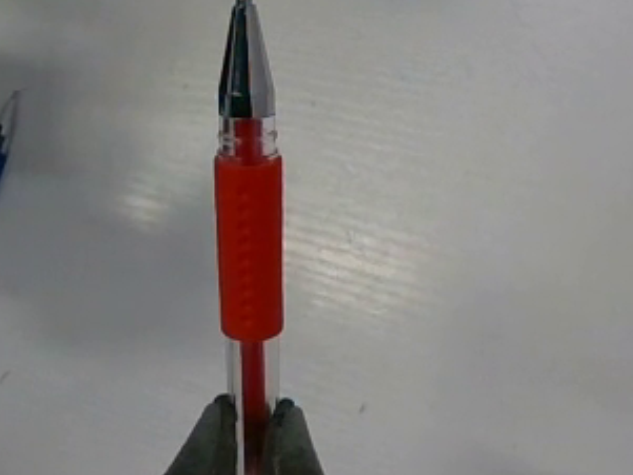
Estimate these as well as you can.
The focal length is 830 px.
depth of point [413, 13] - 12.0 in
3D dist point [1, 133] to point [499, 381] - 8.6 in
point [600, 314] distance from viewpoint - 10.9 in
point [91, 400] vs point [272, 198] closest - point [272, 198]
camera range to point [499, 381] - 11.0 in
